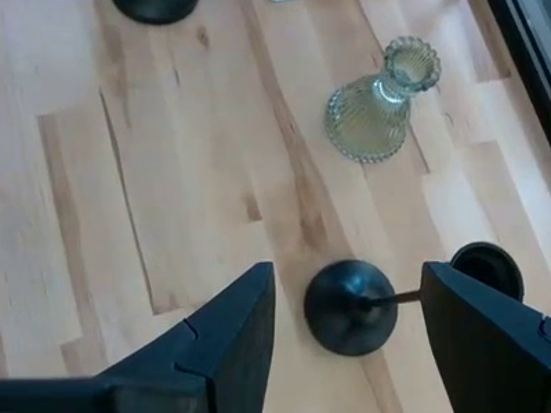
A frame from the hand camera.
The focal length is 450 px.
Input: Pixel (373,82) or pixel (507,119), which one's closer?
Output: That would be pixel (373,82).
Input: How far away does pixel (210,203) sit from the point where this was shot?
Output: Pixel (210,203) sits about 12.9 inches away.
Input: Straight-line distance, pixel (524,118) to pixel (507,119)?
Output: It comes to 0.7 inches.
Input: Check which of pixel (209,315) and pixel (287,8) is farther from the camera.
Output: Pixel (287,8) is more distant.
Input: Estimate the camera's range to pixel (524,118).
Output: 15.4 inches, roughly.
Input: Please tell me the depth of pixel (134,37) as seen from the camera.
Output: 13.9 inches.
